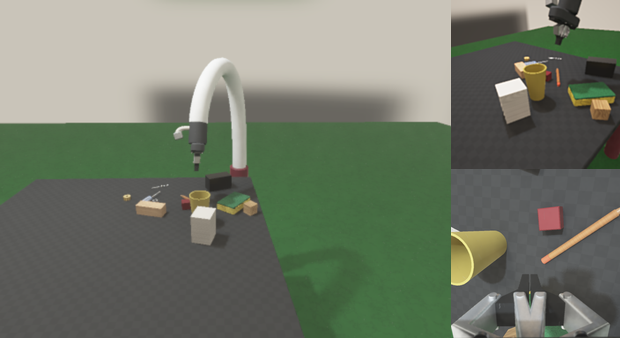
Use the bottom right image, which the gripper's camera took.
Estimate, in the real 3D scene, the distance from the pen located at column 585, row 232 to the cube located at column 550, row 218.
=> Roughly 5.3 centimetres
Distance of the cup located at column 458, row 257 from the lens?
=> Roughly 23.5 centimetres
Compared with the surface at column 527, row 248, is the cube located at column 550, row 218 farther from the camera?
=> No
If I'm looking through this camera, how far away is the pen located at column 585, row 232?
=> Roughly 22.2 centimetres
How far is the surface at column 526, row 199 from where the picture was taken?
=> Roughly 24.6 centimetres
